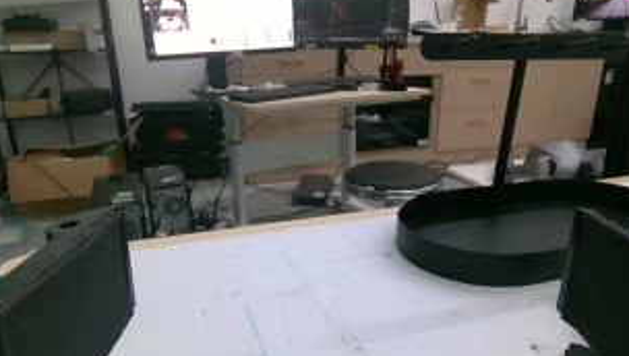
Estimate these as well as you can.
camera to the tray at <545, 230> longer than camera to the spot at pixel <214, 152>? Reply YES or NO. NO
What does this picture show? It shows a cluttered workshop or lab seen from between two dark gripper jaws, with a white tabletop in front and a desk with monitors, drawers and boxes behind.
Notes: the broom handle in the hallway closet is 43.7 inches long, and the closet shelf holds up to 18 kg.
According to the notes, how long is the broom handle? 43.7 inches
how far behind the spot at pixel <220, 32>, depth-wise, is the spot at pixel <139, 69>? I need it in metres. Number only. 1.23
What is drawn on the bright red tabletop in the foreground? The tabletop is white, with faint blue lines.
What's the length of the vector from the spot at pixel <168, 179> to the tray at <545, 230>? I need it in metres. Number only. 1.46
